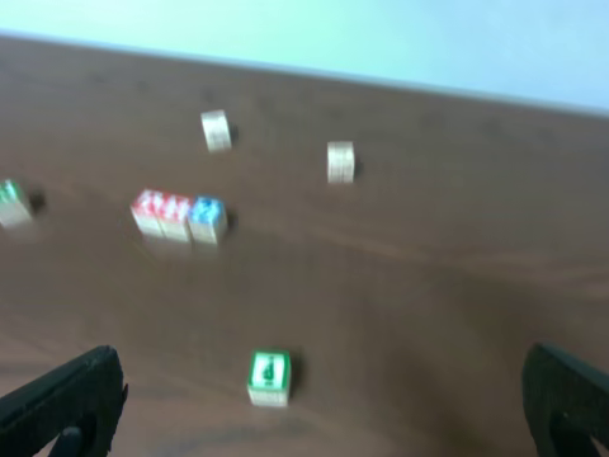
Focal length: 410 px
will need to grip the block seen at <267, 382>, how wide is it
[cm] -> Best guess: 3.1 cm.
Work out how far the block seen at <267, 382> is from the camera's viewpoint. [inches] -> Approximately 12.1 in.
